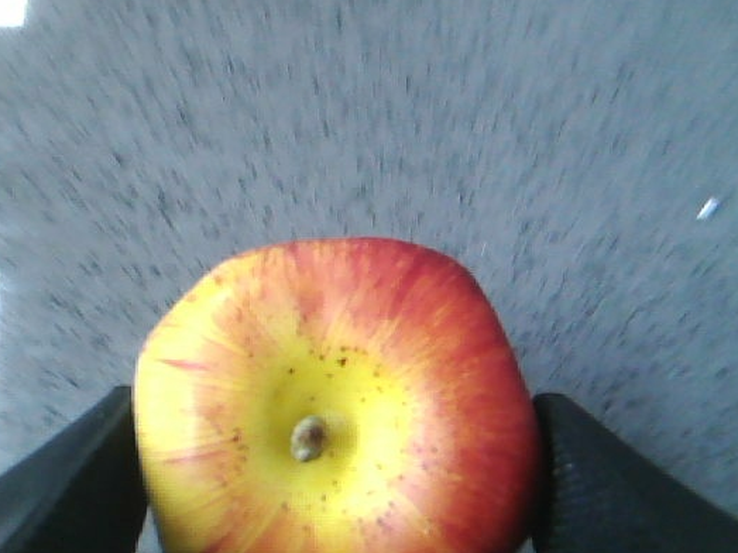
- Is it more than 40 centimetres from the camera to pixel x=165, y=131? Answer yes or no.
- No
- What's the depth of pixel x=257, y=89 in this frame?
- 25 centimetres
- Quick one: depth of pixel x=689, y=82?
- 26 centimetres
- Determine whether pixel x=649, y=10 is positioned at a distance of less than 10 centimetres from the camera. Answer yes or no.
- No
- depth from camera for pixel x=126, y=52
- 26 centimetres
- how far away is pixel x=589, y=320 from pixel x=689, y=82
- 10 centimetres
